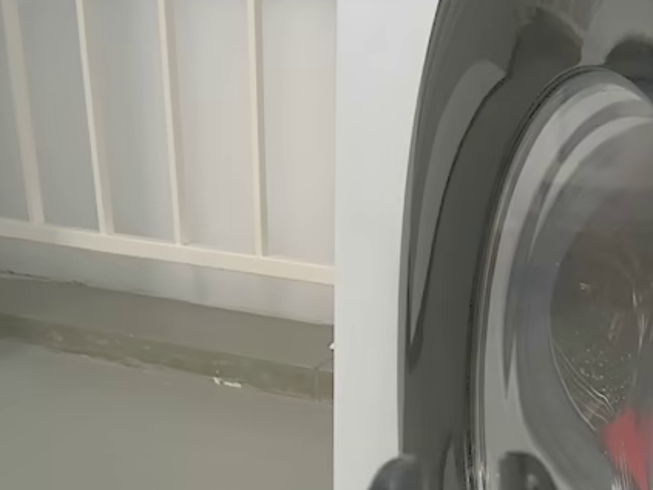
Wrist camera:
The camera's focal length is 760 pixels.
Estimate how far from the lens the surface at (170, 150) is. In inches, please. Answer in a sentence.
The camera is separated from the surface at (170, 150) by 68.1 in.
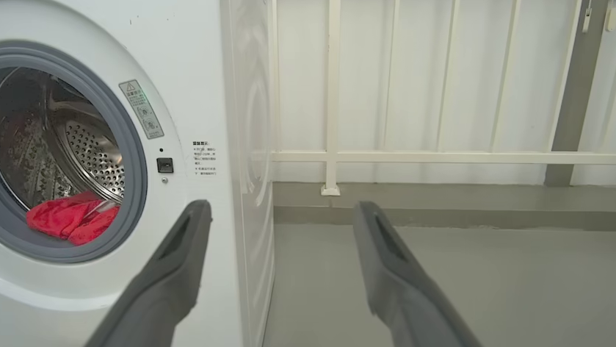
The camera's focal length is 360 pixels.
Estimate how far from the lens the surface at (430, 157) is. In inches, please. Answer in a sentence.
The camera is separated from the surface at (430, 157) by 56.2 in.
